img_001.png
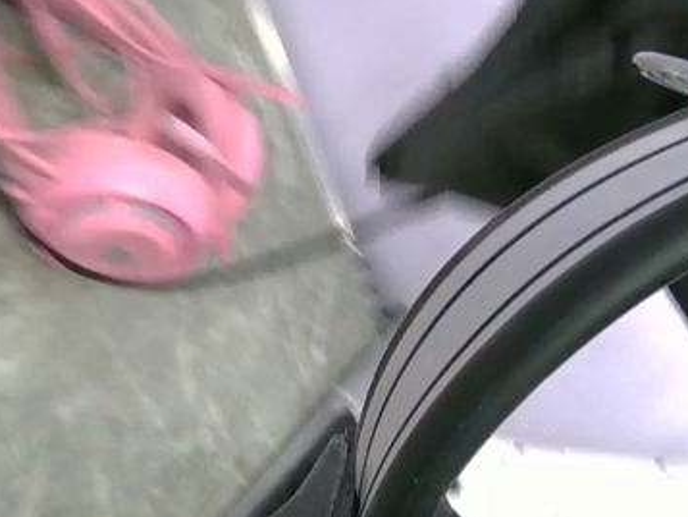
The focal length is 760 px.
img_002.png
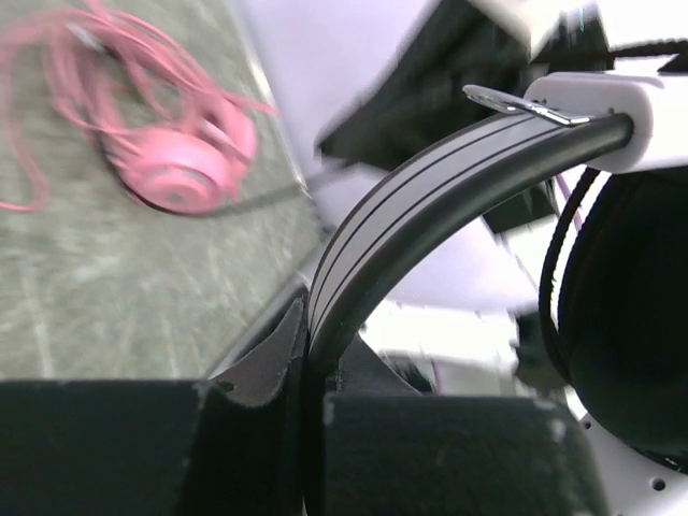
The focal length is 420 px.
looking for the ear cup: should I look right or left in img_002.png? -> left
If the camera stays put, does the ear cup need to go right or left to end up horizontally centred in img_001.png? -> right
